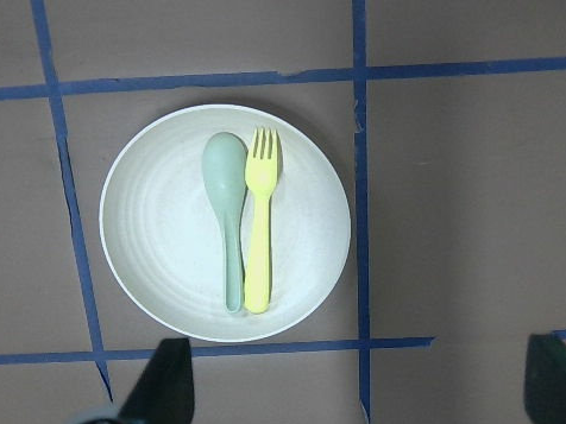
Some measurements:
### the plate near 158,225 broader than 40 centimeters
no

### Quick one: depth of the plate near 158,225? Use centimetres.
46.6

